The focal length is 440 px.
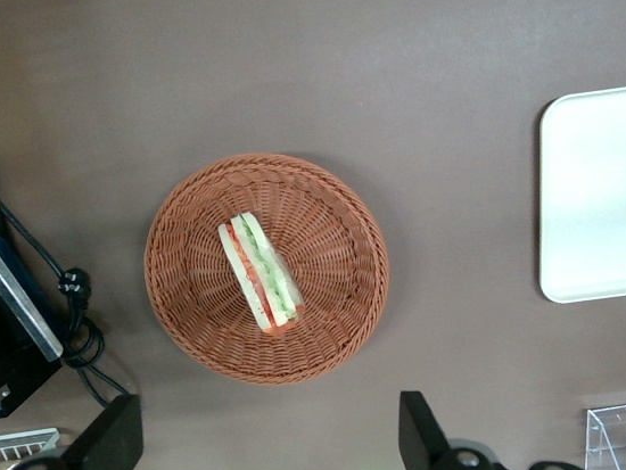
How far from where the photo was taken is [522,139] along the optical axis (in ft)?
1.741

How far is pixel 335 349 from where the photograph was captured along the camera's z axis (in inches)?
22.23

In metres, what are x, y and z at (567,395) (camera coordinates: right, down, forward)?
(0.370, 0.234, 0.618)

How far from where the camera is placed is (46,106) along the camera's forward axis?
1.778ft

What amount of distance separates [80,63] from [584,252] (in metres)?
0.664

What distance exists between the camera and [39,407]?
656 mm

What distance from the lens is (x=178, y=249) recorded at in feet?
1.827

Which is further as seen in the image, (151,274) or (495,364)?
(495,364)

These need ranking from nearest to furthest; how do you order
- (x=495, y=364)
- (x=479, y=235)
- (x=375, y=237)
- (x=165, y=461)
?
1. (x=375, y=237)
2. (x=479, y=235)
3. (x=495, y=364)
4. (x=165, y=461)

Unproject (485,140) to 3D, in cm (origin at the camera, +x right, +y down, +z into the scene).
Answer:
(21.0, -11.4, 53.3)

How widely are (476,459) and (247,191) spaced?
1.544ft

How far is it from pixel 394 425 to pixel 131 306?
414 mm

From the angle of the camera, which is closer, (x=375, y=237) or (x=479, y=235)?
(x=375, y=237)

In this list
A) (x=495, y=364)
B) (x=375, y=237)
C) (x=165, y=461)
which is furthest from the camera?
(x=165, y=461)

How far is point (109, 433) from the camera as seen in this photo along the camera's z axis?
12.1 centimetres

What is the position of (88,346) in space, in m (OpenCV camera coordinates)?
(-0.311, 0.155, 0.612)

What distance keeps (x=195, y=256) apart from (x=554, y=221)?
1.516ft

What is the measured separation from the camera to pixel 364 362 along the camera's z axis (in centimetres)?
61.6

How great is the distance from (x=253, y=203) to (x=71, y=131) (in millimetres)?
237

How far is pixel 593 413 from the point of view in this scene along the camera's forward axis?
0.623 metres

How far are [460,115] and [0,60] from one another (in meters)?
0.542

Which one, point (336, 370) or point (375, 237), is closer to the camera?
point (375, 237)

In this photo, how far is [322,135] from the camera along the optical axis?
53.8cm
